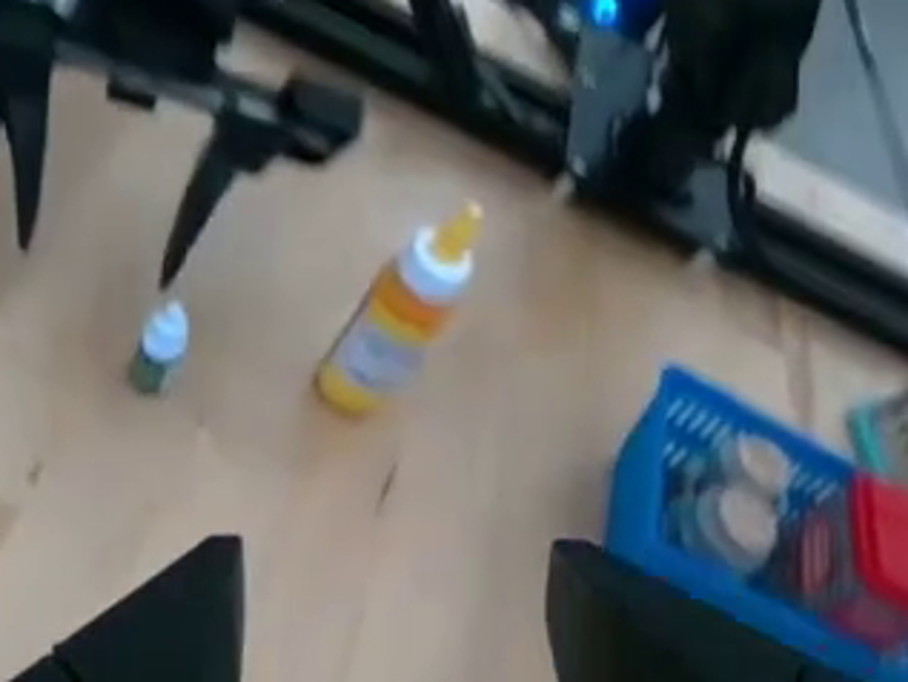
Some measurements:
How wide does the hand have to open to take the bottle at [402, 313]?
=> 3.2cm.
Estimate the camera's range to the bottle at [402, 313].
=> 38.0cm.
